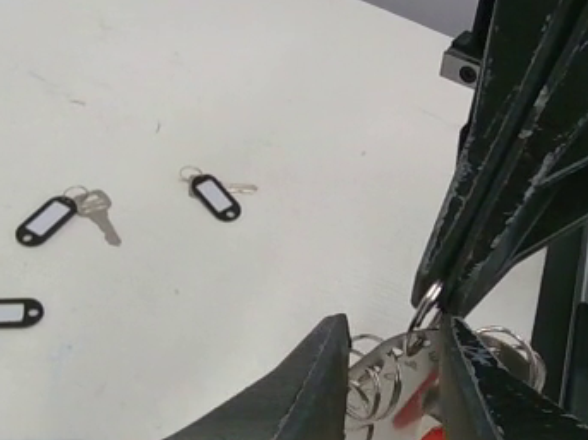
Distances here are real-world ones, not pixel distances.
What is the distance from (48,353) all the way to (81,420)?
51 mm

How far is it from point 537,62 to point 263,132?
1.509ft

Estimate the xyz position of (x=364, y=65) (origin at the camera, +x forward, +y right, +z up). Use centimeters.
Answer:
(68.0, 7.2, 15.4)

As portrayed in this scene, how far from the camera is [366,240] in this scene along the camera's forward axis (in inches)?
21.43

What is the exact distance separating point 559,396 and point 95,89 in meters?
0.455

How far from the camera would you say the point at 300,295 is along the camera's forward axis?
1.654 ft

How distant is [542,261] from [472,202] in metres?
0.451

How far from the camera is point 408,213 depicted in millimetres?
570

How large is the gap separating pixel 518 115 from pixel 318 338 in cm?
6.9

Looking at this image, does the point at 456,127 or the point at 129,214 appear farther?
the point at 456,127

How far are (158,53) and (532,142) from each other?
54.0cm

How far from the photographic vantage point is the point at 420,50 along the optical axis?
0.713 m

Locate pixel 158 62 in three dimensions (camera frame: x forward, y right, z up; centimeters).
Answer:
(63.4, -11.8, 14.0)

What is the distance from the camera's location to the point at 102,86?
60.4 cm

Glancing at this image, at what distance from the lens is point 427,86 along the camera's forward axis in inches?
26.65

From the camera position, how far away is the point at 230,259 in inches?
20.26

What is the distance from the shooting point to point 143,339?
18.29 inches

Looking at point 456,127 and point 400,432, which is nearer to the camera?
point 400,432

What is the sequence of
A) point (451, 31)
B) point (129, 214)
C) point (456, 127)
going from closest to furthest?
point (129, 214) → point (456, 127) → point (451, 31)

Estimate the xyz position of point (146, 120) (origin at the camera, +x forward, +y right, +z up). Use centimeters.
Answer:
(58.8, -12.0, 8.2)

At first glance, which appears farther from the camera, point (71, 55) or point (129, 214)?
point (71, 55)

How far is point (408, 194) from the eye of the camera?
58.3 cm

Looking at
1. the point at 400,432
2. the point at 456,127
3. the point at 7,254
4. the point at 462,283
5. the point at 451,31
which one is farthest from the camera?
the point at 451,31
